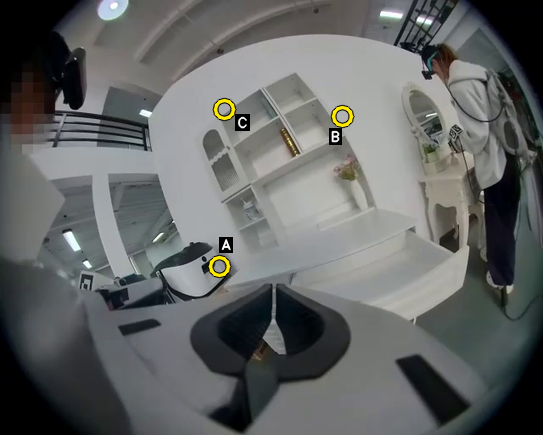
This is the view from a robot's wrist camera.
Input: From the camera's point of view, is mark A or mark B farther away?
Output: mark A
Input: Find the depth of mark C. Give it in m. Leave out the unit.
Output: 1.03
